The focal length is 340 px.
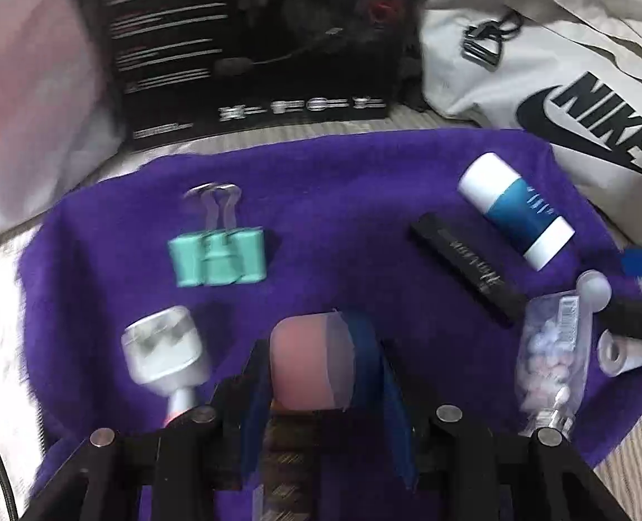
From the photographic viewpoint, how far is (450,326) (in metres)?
0.161

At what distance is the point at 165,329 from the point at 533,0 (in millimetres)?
309

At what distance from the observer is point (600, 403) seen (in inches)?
5.29

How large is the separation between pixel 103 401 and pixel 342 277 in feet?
0.434

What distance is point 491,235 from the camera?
0.640 feet

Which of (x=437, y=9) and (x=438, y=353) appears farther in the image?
(x=437, y=9)

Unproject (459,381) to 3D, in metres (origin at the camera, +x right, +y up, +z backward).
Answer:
(0.065, -0.057, -0.145)

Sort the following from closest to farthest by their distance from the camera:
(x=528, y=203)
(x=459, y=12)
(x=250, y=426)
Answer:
(x=250, y=426) < (x=528, y=203) < (x=459, y=12)

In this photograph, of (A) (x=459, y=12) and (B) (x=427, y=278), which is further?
(A) (x=459, y=12)

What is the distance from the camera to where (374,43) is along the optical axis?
0.204 m

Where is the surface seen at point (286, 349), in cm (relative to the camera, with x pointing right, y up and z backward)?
(-1.1, -2.9, -10.8)

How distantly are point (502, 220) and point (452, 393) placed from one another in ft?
0.340

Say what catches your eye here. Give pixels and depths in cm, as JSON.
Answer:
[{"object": "stiff tube", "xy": [311, 366], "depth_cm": 10.5}]

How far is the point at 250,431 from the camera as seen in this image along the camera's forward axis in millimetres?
76

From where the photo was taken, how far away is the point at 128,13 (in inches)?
5.54

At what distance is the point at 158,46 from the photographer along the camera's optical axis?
0.167 m

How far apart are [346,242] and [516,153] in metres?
0.146

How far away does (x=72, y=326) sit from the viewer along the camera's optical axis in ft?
0.419
